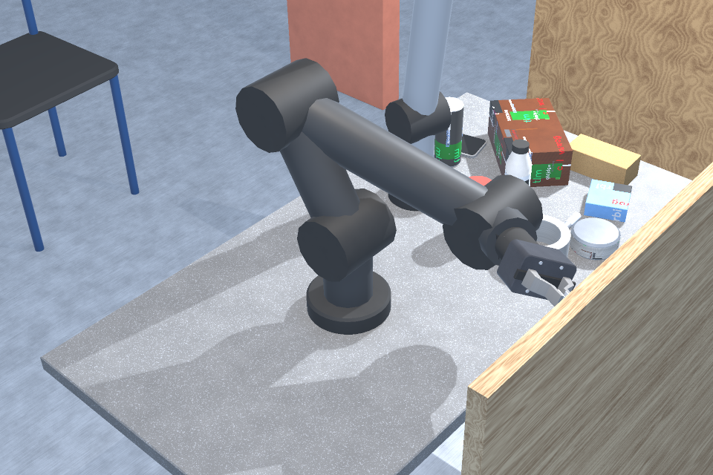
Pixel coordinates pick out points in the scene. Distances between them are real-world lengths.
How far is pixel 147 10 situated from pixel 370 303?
10.319ft

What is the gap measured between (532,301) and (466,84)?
7.378ft

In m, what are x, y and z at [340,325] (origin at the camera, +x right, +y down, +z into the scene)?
(-0.025, 0.139, 1.538)

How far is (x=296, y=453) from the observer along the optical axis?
4.475 ft

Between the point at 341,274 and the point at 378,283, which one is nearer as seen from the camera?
the point at 341,274

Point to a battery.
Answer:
[572,220]

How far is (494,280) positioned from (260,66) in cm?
244.5

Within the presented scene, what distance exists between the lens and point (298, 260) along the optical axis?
5.601ft

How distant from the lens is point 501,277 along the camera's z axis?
52.83 inches

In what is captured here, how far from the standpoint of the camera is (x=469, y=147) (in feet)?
6.482

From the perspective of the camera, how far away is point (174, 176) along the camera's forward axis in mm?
3276

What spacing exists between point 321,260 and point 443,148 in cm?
51.2

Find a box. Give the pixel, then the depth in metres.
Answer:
(536, 130), 1.886 metres

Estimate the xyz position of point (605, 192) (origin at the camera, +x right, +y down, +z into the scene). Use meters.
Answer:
(0.461, -0.083, 1.805)

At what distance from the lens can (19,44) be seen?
10.021 ft

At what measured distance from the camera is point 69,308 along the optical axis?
9.025 ft

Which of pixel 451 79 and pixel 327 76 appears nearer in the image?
pixel 327 76

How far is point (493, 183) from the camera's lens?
1.477m
